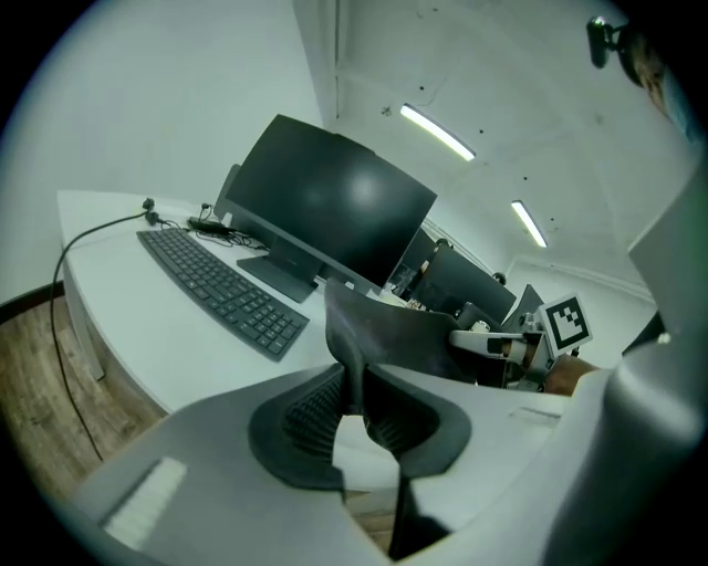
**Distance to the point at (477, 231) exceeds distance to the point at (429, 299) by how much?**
Approximately 2110 mm

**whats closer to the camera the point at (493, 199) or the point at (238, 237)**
The point at (238, 237)

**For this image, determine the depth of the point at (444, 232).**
Approximately 2962 mm

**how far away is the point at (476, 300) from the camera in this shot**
Approximately 840 mm

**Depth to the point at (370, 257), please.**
Approximately 427 mm

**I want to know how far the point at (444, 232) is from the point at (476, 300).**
Approximately 2606 mm

